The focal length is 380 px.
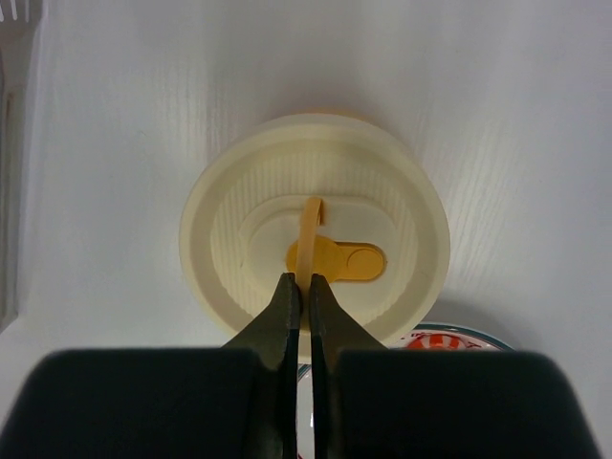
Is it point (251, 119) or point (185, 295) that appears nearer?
point (251, 119)

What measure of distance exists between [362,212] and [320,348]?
0.277 feet

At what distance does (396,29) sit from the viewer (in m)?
0.19

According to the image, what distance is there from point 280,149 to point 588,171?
190mm

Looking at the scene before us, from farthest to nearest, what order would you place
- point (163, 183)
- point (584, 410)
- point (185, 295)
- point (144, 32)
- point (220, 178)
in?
point (584, 410), point (185, 295), point (163, 183), point (144, 32), point (220, 178)

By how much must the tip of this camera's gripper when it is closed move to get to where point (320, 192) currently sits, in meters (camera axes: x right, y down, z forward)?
(0.006, -0.036, 0.001)

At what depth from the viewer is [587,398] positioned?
30.0cm

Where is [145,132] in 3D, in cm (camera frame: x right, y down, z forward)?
(-9.3, -5.7, 21.1)

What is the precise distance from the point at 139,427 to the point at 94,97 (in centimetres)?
22.0

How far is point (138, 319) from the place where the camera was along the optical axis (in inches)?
10.66

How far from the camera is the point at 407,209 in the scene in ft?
0.51

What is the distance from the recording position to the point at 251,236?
156mm

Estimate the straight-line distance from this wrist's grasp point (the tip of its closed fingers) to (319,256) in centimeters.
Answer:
1.4

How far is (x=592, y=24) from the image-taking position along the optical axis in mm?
184

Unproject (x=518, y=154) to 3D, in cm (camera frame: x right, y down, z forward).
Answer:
(12.0, -4.5, 21.3)

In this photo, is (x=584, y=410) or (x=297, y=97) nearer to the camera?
(x=297, y=97)

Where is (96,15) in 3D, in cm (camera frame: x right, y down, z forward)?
(-10.7, -10.9, 18.5)

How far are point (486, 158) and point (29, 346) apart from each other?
0.35 m

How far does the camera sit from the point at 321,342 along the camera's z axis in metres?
0.08

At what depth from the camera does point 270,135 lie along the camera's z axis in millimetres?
140

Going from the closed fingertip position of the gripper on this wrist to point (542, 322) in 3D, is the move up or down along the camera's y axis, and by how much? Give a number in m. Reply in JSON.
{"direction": "down", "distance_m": 0.045}

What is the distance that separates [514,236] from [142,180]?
0.23 m

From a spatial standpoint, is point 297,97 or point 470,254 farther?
point 470,254

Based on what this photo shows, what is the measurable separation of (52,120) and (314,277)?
182 mm

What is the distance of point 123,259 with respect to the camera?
0.815 feet

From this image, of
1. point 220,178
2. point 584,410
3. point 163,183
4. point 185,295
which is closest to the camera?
point 220,178

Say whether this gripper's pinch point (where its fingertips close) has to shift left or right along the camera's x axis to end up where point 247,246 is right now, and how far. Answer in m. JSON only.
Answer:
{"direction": "left", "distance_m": 0.025}
